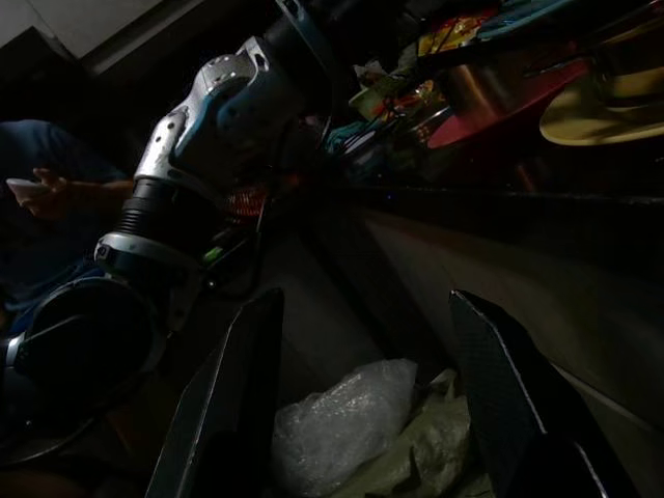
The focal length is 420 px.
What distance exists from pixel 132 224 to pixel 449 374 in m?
0.805

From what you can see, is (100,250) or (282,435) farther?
(282,435)

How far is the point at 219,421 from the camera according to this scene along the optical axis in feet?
0.216

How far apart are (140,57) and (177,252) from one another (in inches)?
40.64

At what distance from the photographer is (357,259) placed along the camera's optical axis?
0.912 metres

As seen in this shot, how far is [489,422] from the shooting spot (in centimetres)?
8.1

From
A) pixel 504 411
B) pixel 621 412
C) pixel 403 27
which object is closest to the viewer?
pixel 504 411

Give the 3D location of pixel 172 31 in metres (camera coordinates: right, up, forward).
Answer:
(-0.410, 0.528, 1.093)

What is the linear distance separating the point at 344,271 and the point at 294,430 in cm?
35.5

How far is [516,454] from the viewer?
0.232 ft

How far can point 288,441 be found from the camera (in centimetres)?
87.7

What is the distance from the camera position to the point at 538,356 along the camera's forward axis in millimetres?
81

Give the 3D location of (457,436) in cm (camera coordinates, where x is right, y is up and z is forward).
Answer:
(22.4, -35.7, 74.0)

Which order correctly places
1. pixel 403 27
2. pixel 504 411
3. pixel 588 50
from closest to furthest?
pixel 504 411, pixel 588 50, pixel 403 27

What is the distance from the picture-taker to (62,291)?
22.9cm

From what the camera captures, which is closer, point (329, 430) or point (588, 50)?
point (588, 50)

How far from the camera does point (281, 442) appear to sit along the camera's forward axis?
88.3 cm

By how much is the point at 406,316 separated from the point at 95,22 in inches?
39.44

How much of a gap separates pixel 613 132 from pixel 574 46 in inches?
1.84

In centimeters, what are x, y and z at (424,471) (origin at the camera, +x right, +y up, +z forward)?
(16.2, -40.8, 71.7)

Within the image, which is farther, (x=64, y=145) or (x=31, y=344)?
(x=64, y=145)

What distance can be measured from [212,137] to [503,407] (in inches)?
9.65

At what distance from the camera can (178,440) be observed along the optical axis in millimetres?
65
